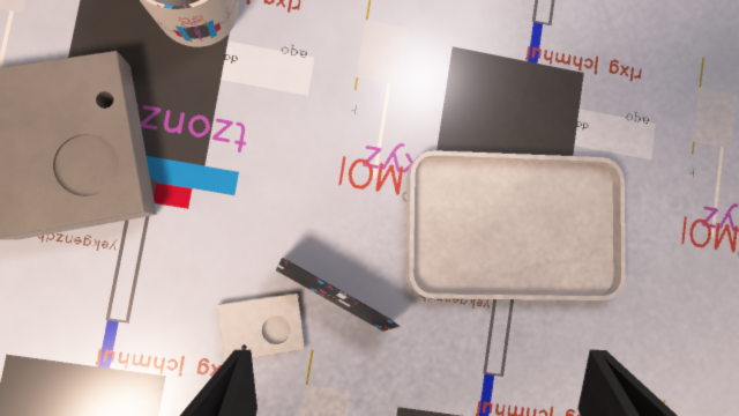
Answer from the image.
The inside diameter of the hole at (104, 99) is 13 mm.
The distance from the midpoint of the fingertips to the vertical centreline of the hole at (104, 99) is 216 mm.
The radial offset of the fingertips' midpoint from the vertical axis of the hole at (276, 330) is 55 mm.
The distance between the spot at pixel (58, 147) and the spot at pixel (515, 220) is 358 mm.
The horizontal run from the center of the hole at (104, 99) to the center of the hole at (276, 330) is 212 mm.
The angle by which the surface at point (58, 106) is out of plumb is 90 degrees.
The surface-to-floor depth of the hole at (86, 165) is 3 mm.
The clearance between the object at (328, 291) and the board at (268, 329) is 6 mm.
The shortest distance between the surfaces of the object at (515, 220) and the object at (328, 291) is 29 mm.
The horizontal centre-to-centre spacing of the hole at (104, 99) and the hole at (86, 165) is 49 mm.
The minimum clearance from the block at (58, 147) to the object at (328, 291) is 103 mm.
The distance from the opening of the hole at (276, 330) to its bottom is 6 mm.
